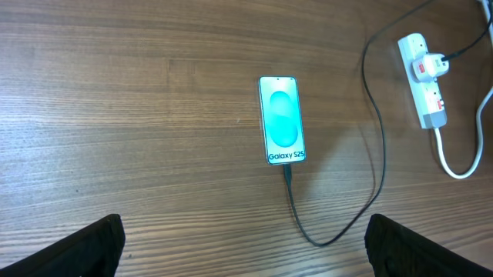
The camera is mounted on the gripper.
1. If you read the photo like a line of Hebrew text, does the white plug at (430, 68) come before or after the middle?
before
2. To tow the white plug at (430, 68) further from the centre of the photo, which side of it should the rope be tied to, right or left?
right
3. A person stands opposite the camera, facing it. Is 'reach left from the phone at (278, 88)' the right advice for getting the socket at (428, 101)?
yes
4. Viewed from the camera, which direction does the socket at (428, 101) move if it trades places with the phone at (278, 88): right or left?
left
